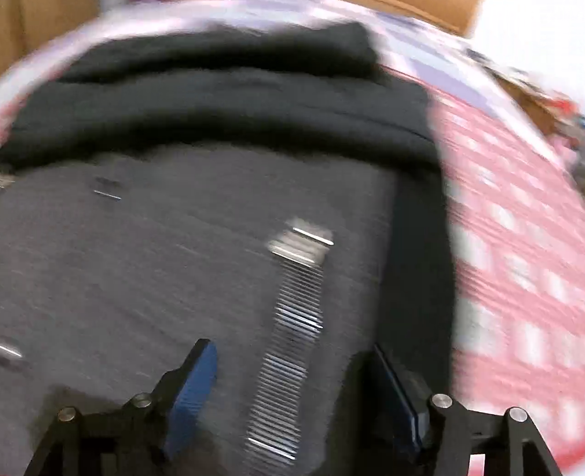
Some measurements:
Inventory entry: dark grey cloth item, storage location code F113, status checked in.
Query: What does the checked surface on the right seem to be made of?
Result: Fabric
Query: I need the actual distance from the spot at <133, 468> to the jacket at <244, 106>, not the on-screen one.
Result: I get 0.187 metres.
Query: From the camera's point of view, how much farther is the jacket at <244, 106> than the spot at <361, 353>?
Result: About 0.055 metres further away.
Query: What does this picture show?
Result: A dark grey and black garment-like item lies on a pink, red and white checked cloth, with black gripper fingers at the bottom edge.
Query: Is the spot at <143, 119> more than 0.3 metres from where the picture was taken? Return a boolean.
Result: false
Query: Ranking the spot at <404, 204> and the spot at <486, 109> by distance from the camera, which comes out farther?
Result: I'd go with the spot at <486, 109>.
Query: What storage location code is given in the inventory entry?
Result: F113
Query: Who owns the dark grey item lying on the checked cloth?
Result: The photo can't tell me who owns it.
